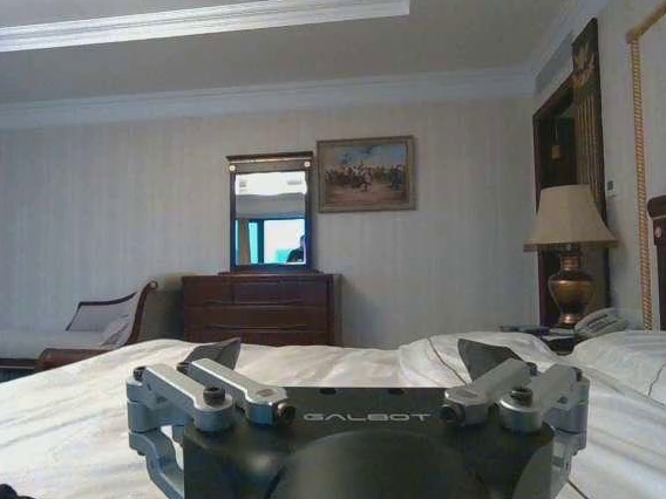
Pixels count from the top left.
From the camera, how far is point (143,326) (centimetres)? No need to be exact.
324

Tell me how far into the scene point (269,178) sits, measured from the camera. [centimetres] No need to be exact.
382

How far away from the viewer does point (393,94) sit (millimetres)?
3740

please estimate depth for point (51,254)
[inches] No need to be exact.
161

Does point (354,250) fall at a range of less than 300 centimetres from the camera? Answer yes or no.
No.

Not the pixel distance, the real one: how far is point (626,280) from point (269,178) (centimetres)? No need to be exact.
263

